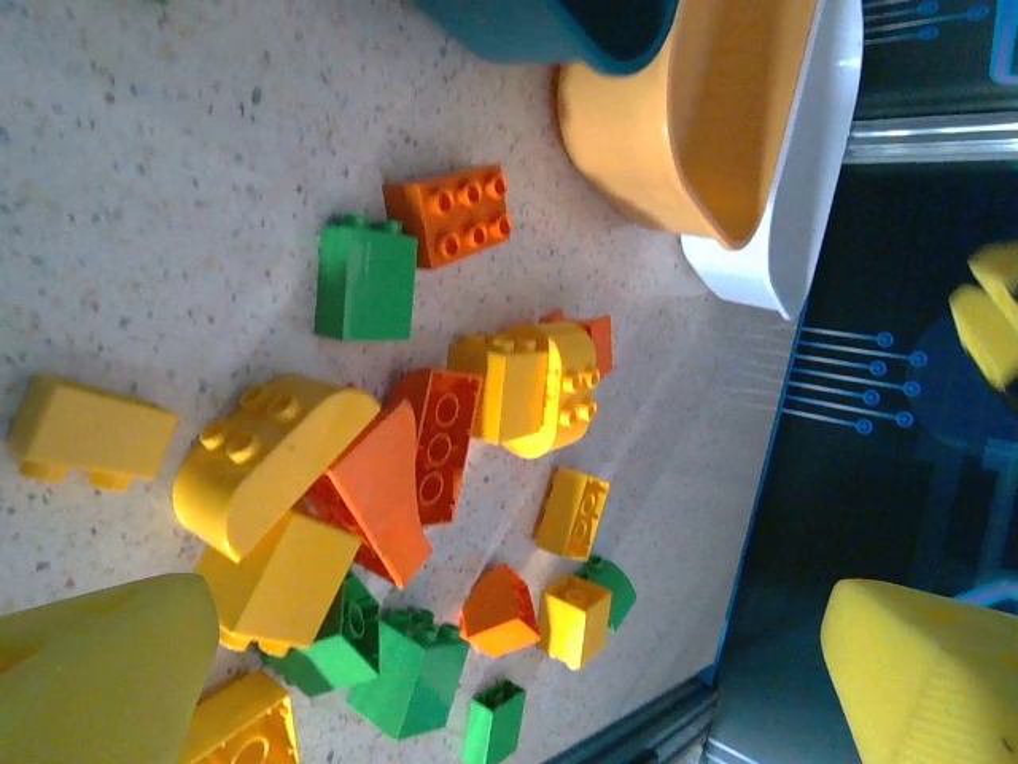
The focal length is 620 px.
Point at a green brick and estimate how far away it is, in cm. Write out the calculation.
Position in the image: (366, 261)
Edge pixels: (362, 339), (369, 225)
Size in pixels = sqrt((369 - 362)^2 + (339 - 225)^2) = 114 px
True size: about 3.9 cm
Depth = focal length * true size / size in pixels = 620 * 3.9 / 114 = 21.2 cm
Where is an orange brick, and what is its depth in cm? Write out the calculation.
Position in the image: (454, 214)
Edge pixels: (442, 177), (457, 260)
Size in pixels = sqrt((457 - 442)^2 + (260 - 177)^2) = 84 px
True size: about 3.0 cm
Depth = focal length * true size / size in pixels = 620 * 3.0 / 84 = 22.1 cm
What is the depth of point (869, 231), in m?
0.782
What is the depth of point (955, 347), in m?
0.705
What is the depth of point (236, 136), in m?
0.183
